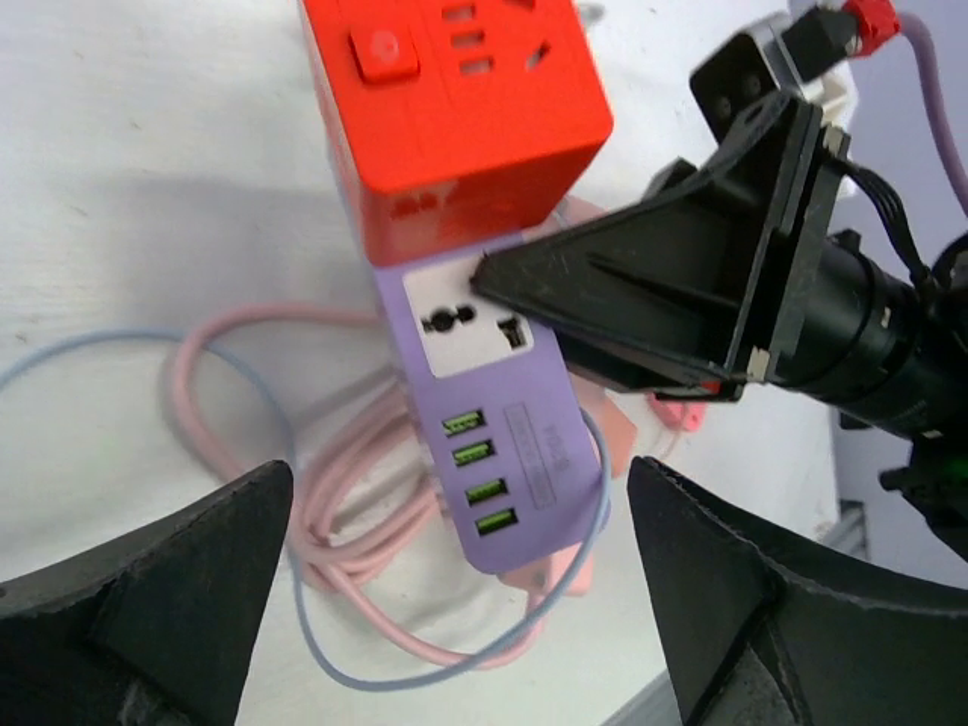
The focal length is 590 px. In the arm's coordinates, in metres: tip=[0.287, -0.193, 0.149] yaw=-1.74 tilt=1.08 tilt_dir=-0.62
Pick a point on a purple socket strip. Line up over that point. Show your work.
Purple socket strip: pixel (492, 425)
Spot straight below the gripper: (269, 443)
Offset right in the picture ≈ 0.025 m
Offset up in the picture ≈ 0.009 m
Picture right, in the arm's axes = (cos(yaw), sin(yaw)) = (cos(-1.74), sin(-1.74)) = (-0.168, -0.986)
Picture up, in the arm's axes = (-sin(yaw), cos(yaw)) = (0.986, -0.168)
Move = offset right · picture right + offset up · picture up = 0.025 · (-0.168, -0.986) + 0.009 · (0.986, -0.168) = (0.005, -0.026) m
New position = tip + move = (0.287, -0.193) + (0.005, -0.026) = (0.292, -0.219) m
Length of the move = √(0.005² + (-0.026)²) = 0.026 m
Lined up before the move (within 0.02 m)? 0.026 ≥ 0.02, so no
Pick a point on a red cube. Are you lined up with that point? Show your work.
Red cube: pixel (456, 106)
Spot straight below the gripper: (269, 443)
Offset right in the picture ≈ -0.021 m (measured parallel to the ground, though from here the point appears right of the landing spot)
Offset up in the picture ≈ 0.076 m
Picture right, in the arm's axes = (cos(yaw), sin(yaw)) = (cos(-1.74), sin(-1.74)) = (-0.168, -0.986)
Picture up, in the arm's axes = (-sin(yaw), cos(yaw)) = (0.986, -0.168)
Move = offset right · picture right + offset up · picture up = -0.021 · (-0.168, -0.986) + 0.076 · (0.986, -0.168) = (0.078, 0.008) m
New position = tip + move = (0.287, -0.193) + (0.078, 0.008) = (0.365, -0.185) m
Length of the move = √(0.078² + 0.008²) = 0.078 m
Lined up (within 0.02 m)? 0.078 ≥ 0.02, so no
